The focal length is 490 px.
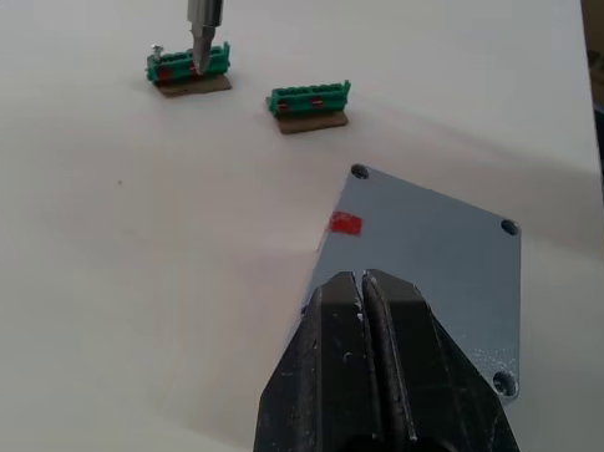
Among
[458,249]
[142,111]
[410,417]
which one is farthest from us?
[142,111]

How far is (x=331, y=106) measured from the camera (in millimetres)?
288

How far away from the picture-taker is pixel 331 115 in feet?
0.961

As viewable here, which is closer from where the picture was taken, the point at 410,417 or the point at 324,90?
the point at 410,417

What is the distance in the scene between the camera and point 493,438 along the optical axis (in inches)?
2.32

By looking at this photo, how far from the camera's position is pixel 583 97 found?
1.252 ft

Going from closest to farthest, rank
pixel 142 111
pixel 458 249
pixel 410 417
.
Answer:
pixel 410 417 < pixel 458 249 < pixel 142 111

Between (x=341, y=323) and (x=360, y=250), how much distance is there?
0.097 m

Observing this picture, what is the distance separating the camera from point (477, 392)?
0.063 meters

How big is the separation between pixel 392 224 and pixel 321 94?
12.8 cm

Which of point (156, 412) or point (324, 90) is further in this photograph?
point (324, 90)

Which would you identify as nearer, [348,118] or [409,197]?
[409,197]

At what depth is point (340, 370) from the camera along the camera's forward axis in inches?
2.53

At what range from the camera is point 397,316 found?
0.072 meters

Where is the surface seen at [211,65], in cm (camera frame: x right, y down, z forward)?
(-5.2, -9.2, 28.7)

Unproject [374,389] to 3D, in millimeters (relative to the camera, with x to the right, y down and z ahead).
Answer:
(9, 21, 63)

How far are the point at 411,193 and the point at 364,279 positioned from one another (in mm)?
112

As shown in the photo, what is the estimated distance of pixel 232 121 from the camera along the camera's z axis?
0.277 meters

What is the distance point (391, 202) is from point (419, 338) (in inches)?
4.85

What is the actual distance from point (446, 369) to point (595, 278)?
258 millimetres

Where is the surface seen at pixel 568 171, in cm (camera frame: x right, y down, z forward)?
(17.9, -3.7, 32.6)

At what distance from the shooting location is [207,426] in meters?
0.177

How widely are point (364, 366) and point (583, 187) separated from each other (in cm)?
31.5
